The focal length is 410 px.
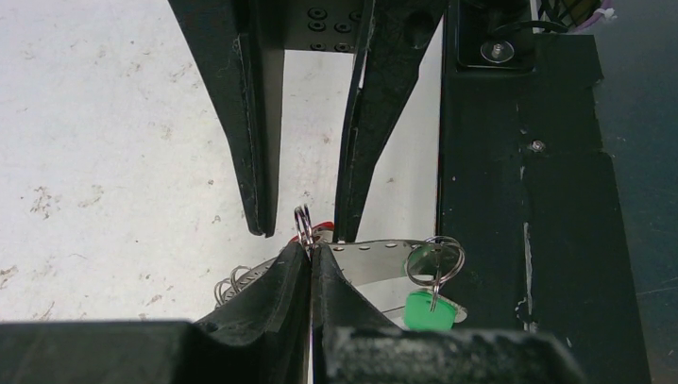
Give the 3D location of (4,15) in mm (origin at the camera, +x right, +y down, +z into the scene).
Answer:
(-421, -222, 499)

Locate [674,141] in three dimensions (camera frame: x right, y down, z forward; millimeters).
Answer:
(274, -41, 341)

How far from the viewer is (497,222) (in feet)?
1.05

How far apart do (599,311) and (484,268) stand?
0.08 m

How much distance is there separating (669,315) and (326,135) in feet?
0.94

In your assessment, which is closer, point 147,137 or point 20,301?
point 20,301

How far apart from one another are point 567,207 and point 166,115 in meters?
0.37

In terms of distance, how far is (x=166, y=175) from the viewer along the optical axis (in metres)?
0.36

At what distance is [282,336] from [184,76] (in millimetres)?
404

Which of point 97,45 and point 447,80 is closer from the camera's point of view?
point 447,80

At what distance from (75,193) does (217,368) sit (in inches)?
15.48

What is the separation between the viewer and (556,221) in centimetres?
31.7

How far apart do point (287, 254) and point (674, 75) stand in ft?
1.37

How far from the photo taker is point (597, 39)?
0.40 meters

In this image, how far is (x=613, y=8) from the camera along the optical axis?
0.41 m

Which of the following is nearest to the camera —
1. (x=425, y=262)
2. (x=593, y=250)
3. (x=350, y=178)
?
(x=350, y=178)

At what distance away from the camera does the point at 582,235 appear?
0.31 metres

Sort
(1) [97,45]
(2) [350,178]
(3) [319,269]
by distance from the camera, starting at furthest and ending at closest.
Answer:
(1) [97,45] → (2) [350,178] → (3) [319,269]

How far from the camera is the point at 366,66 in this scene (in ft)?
0.38

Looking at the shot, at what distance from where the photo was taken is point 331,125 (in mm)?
376

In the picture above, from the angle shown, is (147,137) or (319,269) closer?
(319,269)

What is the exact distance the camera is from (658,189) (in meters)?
0.32

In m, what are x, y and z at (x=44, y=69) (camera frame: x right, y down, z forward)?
(-0.330, -0.138, 0.446)
